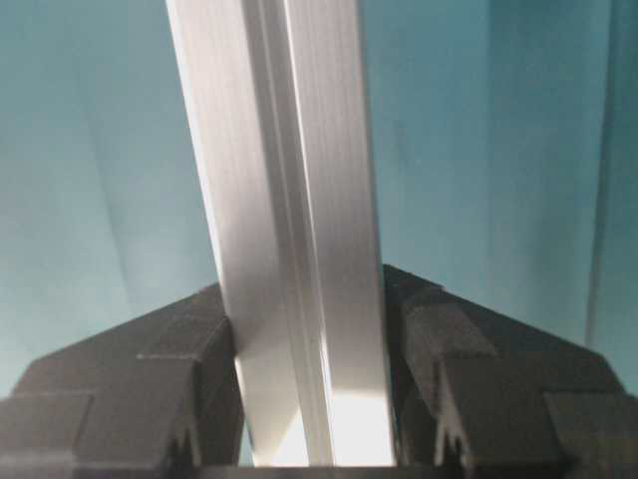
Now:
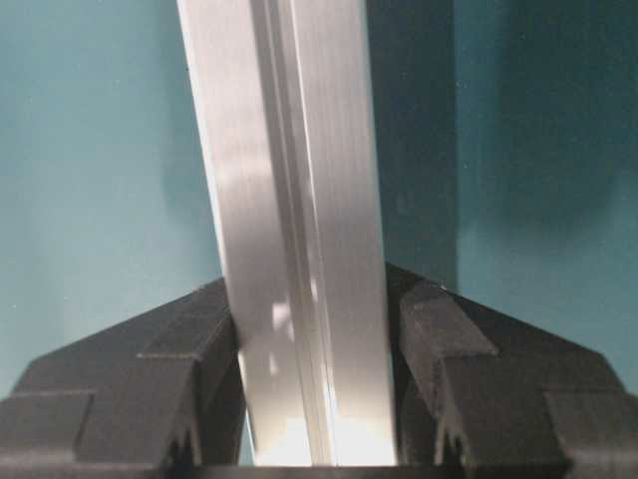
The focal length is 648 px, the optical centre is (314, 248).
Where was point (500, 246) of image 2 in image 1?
[407, 107]
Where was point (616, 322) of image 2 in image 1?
[459, 142]
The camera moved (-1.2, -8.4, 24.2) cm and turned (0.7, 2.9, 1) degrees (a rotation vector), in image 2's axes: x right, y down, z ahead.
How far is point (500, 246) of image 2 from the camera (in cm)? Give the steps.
Match in image 1: (407, 107)
Lens distortion: small
Without the rotation = (407, 107) rotated by (-0.7, -2.9, -1) degrees = (371, 115)
Parallax in y = 115 - 246 = -131 px
Pixels from centre = 115 - 248 = -133 px
Depth = (focal length * move down - pixels from centre * move ahead) / parallax = (648 * (-8.4) - (-133) * 24.2) / (-131) = (-5443.2 - (-3218.6)) / (-131) = -2224.6 / (-131) = 17.0 cm
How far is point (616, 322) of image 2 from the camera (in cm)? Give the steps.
Match in image 1: (459, 142)
Lens distortion: small
Without the rotation = (459, 142) rotated by (-0.7, -2.9, -1) degrees = (423, 149)
Parallax in x = 423 - 616 = -193 px
Pixels from centre = 423 - 314 = 109 px
Depth = (focal length * move right - pixels from centre * move ahead) / parallax = (648 * (-1.2) - 109 * 24.2) / (-193) = (-777.6 - 2637.8) / (-193) = -3415.4 / (-193) = 17.7 cm
